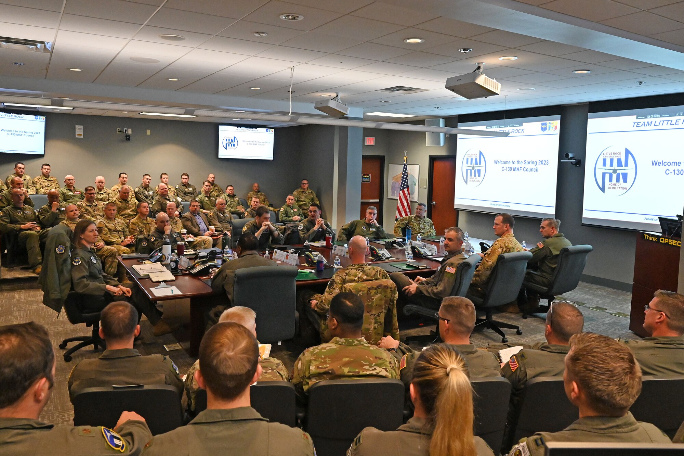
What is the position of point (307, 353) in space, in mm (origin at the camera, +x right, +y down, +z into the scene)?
(-176, 635, 2564)

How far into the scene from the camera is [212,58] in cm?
570

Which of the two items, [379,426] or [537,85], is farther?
[537,85]

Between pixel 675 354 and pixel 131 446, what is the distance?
8.59 ft

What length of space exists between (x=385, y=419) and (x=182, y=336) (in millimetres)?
3400

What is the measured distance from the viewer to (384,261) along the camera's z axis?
589cm

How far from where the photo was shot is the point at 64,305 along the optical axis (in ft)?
14.5

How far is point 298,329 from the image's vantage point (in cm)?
477

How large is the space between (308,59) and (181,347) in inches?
130

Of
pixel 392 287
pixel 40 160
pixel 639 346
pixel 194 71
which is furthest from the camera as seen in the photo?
pixel 40 160

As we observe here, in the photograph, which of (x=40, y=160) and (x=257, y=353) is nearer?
(x=257, y=353)

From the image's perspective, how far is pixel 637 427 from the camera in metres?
1.52

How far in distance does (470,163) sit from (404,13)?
7.23 meters

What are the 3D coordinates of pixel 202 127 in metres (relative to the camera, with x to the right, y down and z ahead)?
(-3.57, -2.57, 12.94)

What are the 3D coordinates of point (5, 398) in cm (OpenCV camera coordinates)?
(-93, 47, 139)

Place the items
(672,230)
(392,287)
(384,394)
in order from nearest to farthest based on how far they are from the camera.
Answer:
(384,394) < (392,287) < (672,230)

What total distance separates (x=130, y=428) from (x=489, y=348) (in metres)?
2.02

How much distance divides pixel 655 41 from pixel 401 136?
9.02 metres

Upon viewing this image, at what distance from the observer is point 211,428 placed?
4.82 feet

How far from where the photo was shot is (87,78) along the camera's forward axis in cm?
746

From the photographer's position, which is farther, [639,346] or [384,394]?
[639,346]

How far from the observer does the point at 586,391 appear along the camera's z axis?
152 centimetres

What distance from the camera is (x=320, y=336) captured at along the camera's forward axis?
4438mm
